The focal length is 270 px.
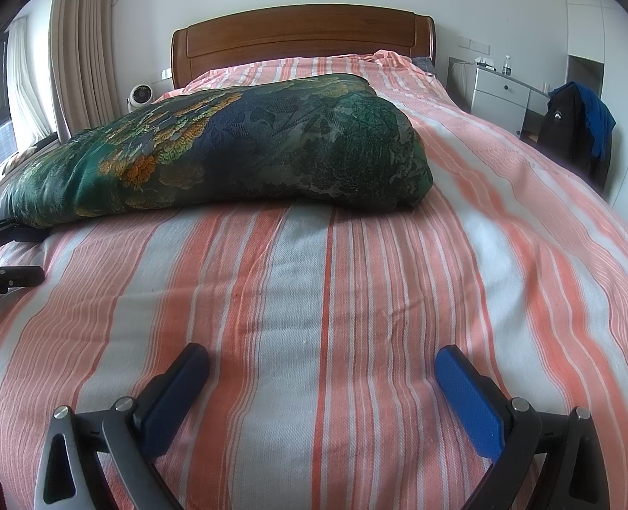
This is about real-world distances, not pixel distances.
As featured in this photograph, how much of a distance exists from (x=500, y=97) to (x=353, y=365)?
76.48 inches

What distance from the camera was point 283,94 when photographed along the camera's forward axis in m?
0.167

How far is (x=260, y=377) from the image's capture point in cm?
10.4

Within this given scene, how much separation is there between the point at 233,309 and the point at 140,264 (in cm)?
8.0

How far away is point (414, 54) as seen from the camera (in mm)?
1336

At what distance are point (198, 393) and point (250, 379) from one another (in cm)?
2.5

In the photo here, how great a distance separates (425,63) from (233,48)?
4.228 feet

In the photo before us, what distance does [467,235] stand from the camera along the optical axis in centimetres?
16.3

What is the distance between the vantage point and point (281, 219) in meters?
0.177

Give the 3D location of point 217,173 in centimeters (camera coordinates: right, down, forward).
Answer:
(-6.6, -5.6, 16.8)

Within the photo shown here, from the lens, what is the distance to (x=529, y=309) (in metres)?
0.117

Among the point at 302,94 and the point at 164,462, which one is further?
the point at 302,94

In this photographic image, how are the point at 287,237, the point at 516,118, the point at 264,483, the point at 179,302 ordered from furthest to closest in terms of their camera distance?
1. the point at 516,118
2. the point at 287,237
3. the point at 179,302
4. the point at 264,483

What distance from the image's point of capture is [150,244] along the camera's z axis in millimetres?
163

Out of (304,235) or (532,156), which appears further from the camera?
(532,156)

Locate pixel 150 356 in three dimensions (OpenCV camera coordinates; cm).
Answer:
(-8.2, 5.0, 10.8)

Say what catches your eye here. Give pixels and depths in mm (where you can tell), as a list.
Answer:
- garment (248,146): 162 mm
- headboard (300,34)
- dark jacket (577,120)

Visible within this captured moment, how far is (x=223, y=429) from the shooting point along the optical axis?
86 millimetres
